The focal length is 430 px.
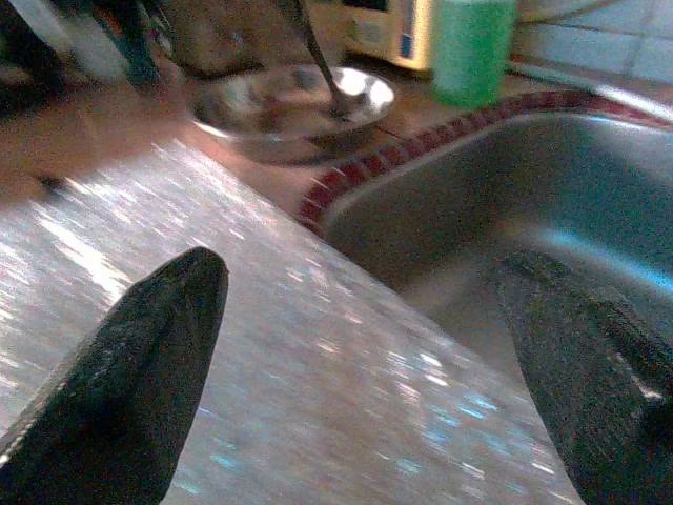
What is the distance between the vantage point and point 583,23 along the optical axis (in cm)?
42.9

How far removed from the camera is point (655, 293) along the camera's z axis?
372 millimetres

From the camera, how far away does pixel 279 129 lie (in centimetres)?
35.9

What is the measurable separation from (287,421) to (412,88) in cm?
35.6

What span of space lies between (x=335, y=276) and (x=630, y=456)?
0.419 feet

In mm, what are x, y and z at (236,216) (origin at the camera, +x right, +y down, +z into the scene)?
(-53, -16, 224)

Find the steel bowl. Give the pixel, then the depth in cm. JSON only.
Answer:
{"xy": [285, 100], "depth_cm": 37.3}

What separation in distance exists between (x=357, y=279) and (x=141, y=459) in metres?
0.124

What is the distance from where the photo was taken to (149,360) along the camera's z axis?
0.063 metres

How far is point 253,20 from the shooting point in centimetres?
44.7

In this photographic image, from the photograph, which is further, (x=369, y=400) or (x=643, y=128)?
(x=643, y=128)

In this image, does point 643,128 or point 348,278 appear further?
point 643,128

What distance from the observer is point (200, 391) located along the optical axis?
82 mm

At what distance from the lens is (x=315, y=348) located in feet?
0.489

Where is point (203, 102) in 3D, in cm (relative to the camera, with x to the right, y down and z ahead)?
(-10.9, -11.9, 34.7)

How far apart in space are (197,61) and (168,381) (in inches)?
18.29

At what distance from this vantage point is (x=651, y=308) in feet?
1.200

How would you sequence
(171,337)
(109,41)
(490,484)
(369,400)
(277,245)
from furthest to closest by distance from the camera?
(109,41)
(277,245)
(369,400)
(490,484)
(171,337)
